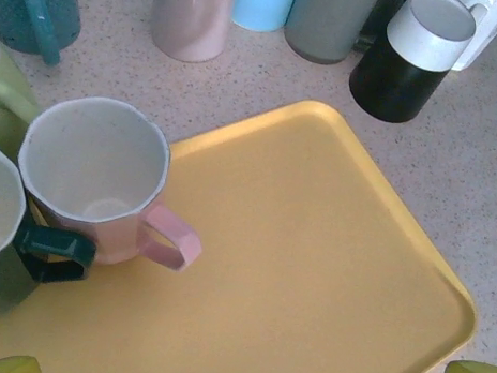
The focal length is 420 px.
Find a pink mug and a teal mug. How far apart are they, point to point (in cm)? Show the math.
Pink mug: at (92, 157), depth ≈ 27.3 cm
Teal mug: at (33, 12), depth ≈ 33.5 cm
Difference across the image ≈ 14.6 cm
Depth difference = 33.5 - 27.3 = 6.2 cm
Straight-line distance = sqrt(difference across the image^2 + depth difference^2) = sqrt(14.6^2 + 6.2^2) = 15.9 cm
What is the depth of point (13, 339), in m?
0.292
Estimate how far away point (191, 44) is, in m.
0.409
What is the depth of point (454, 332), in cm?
35.7
